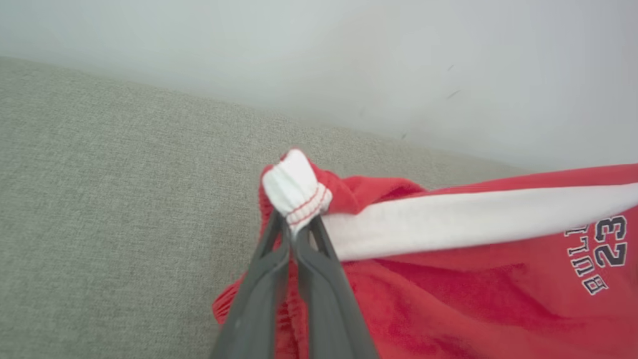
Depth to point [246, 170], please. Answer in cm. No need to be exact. ~21 centimeters
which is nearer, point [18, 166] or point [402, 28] point [18, 166]
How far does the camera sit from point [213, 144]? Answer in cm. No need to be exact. ~22 centimeters
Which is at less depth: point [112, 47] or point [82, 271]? point [82, 271]
